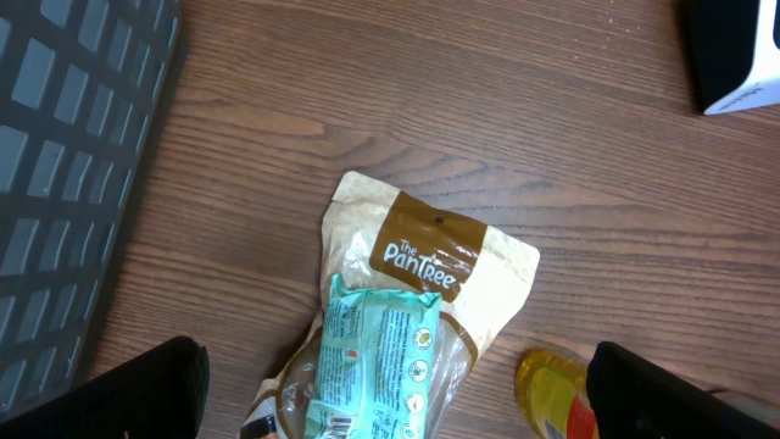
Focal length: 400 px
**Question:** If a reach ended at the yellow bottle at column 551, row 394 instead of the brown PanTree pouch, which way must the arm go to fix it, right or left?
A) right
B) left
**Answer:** B

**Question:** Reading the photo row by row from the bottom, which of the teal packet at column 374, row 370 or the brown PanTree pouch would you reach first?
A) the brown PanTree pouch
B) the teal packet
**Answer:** B

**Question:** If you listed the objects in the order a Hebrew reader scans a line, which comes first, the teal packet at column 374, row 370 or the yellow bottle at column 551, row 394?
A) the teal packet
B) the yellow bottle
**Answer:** B

